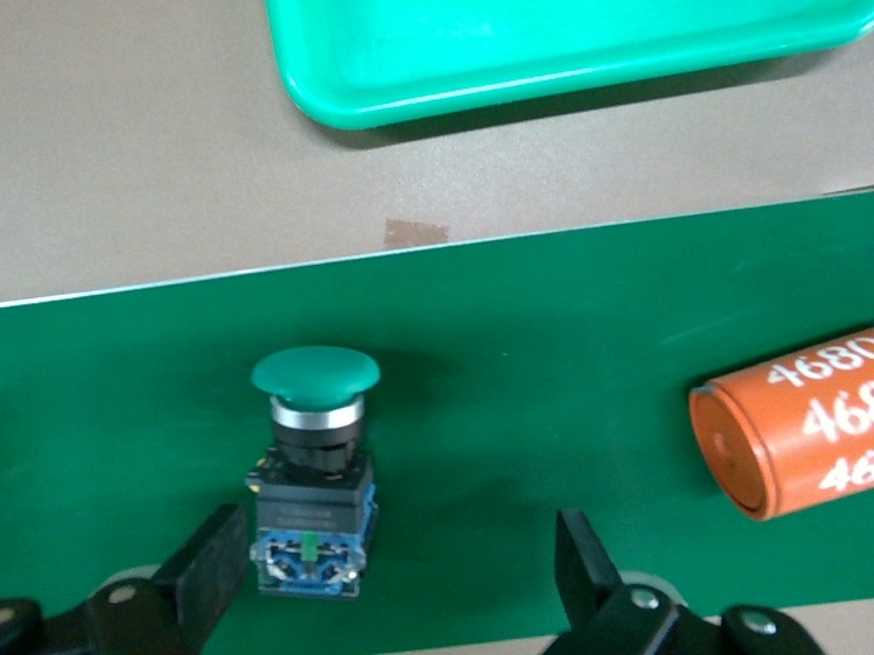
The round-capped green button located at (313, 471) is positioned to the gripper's left.
